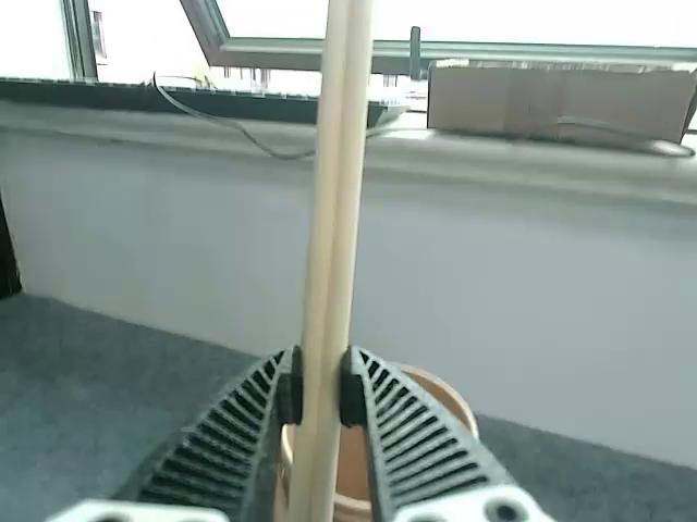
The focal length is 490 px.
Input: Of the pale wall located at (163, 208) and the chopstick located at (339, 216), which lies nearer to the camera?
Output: the chopstick
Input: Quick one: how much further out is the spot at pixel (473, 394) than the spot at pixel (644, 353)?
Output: 7.8 centimetres
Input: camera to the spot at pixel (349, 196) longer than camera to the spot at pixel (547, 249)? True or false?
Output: false
